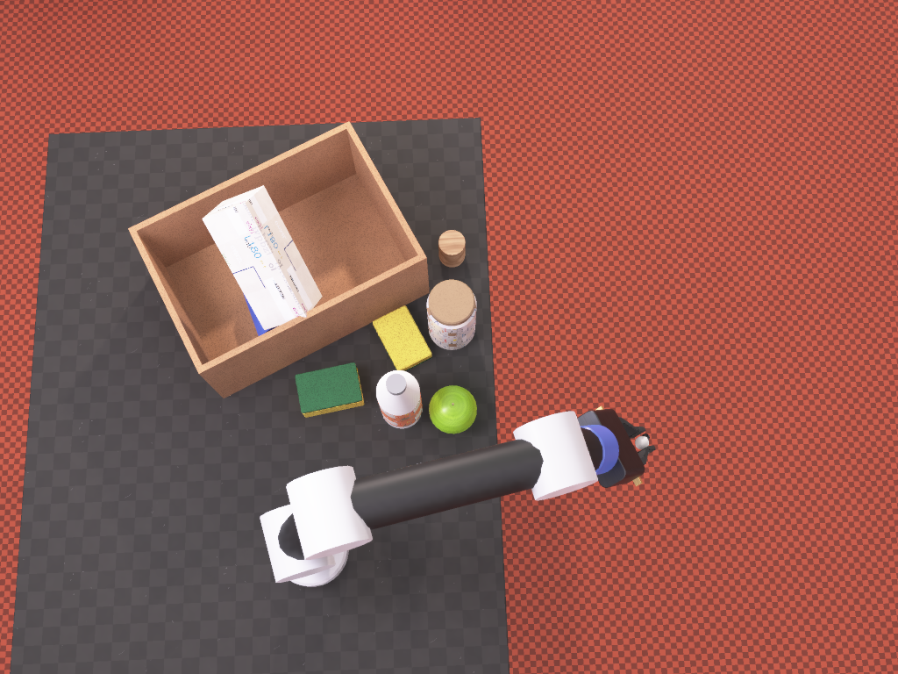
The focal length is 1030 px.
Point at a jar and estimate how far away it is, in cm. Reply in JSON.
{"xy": [452, 314], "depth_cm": 156.5}
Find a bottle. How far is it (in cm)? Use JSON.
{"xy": [399, 398], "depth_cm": 152.7}
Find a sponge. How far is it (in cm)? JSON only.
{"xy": [329, 390], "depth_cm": 164.5}
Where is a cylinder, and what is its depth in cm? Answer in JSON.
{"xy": [452, 248], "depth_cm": 168.8}
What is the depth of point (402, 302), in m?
1.70
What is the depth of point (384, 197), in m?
1.61
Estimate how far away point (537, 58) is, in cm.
282.3
